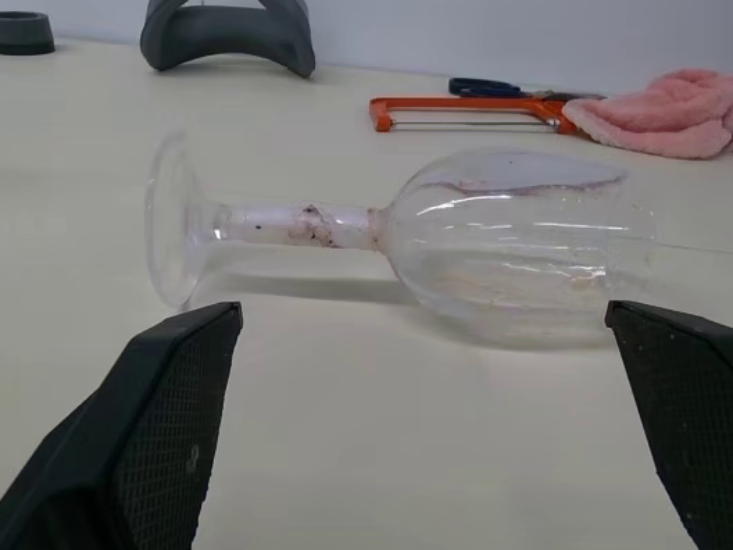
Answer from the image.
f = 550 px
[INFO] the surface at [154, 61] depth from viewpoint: 54.2 cm
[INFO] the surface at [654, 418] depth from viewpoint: 8.7 cm
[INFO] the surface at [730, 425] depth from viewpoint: 6.8 cm
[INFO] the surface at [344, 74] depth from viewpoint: 61.8 cm
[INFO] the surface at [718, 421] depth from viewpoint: 7.1 cm
